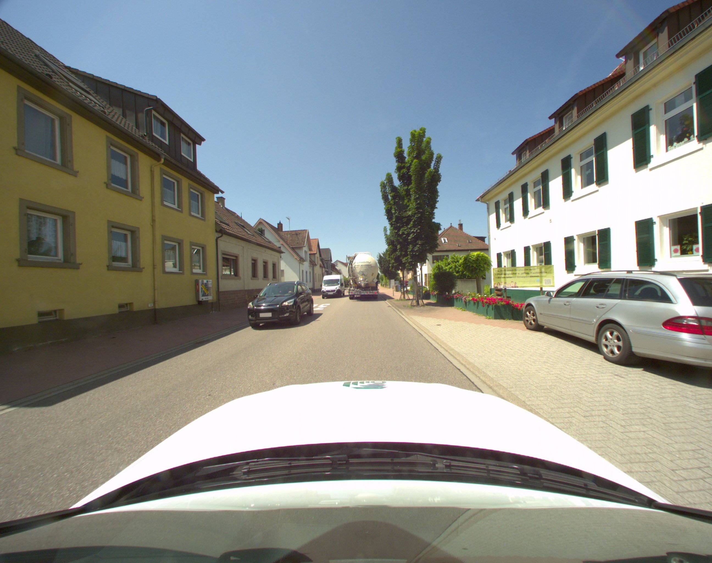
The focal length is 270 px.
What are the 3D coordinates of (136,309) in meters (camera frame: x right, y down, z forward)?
(-8.16, 1.06, 9.69)

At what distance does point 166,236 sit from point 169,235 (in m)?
0.20

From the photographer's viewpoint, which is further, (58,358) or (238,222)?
(238,222)

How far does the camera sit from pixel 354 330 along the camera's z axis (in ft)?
27.5

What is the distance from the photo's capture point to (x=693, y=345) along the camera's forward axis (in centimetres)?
329

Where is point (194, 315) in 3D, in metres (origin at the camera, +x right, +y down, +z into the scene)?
(-8.05, 1.71, 12.85)

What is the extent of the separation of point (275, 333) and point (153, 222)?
709cm

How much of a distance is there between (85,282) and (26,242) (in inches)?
67.1

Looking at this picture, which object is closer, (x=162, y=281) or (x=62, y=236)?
(x=62, y=236)

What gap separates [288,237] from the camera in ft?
122

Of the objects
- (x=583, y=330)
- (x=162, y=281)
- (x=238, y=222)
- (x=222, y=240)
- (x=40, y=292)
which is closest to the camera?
(x=583, y=330)

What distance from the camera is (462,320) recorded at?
9.05 m

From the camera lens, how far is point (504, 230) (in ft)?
59.2

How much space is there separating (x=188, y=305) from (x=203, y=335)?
4.85m

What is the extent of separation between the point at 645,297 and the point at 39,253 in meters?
14.0

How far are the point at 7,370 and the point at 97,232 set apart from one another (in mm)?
4821

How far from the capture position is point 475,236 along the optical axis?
4456 centimetres

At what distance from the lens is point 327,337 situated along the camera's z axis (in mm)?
7265

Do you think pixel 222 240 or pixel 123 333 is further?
pixel 222 240

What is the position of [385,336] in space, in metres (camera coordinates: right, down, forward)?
(0.67, 1.52, 7.28)

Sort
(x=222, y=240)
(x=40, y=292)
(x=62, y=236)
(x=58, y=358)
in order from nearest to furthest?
1. (x=58, y=358)
2. (x=40, y=292)
3. (x=62, y=236)
4. (x=222, y=240)

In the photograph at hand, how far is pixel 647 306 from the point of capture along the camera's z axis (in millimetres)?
3755

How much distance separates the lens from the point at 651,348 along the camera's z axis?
12.0ft
